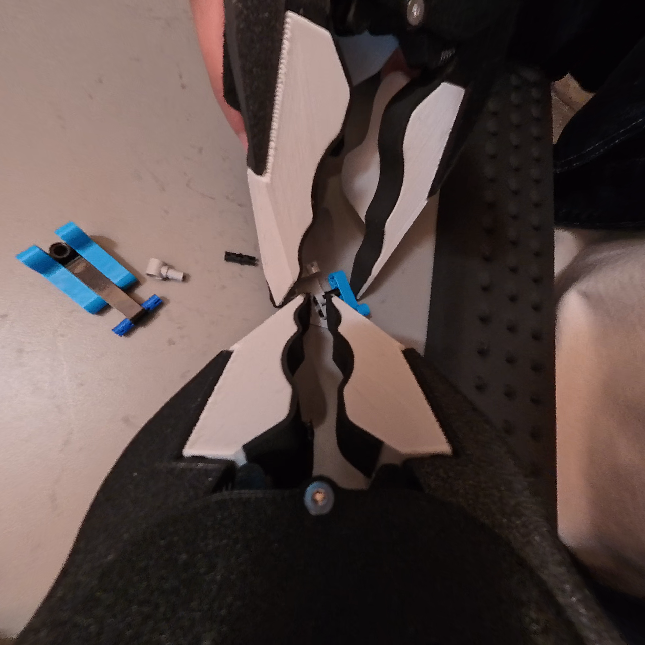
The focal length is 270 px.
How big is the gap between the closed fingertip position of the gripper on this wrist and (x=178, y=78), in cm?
15.0

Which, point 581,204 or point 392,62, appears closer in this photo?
point 392,62

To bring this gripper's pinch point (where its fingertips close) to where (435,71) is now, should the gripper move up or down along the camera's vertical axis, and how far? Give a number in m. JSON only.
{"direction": "up", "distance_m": 0.078}

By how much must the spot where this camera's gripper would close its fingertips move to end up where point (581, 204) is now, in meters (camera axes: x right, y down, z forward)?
(0.215, -0.084, 0.072)

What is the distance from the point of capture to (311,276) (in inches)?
6.33

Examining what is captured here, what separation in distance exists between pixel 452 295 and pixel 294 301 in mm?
110

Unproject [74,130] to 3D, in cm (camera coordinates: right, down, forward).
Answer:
(-12.2, -9.4, 13.3)

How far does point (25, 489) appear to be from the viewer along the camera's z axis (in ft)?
0.350

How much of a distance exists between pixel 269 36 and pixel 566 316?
245 mm

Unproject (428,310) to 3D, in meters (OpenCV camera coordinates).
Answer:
(0.072, -0.008, 0.184)

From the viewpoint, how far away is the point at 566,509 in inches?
7.90

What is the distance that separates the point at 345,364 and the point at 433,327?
9.5 cm

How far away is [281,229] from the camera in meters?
0.106

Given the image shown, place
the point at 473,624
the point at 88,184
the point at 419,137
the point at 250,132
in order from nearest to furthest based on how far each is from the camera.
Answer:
the point at 473,624, the point at 250,132, the point at 419,137, the point at 88,184

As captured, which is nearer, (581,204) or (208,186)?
(208,186)

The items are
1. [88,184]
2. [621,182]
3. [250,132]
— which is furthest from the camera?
[621,182]

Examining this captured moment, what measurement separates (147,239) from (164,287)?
0.026 m

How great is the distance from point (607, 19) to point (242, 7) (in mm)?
311

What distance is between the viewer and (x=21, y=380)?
11.2 cm

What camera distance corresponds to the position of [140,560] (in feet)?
0.143

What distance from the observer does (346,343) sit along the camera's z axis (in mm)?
101

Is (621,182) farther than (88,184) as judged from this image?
Yes

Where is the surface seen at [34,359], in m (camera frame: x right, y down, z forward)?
(-0.121, 0.016, 0.114)

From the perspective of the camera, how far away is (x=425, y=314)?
0.183m

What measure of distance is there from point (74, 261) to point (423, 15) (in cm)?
15.7

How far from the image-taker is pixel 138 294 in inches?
5.15

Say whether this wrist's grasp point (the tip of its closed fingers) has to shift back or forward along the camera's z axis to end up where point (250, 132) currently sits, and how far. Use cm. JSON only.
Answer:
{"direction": "back", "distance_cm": 7.0}
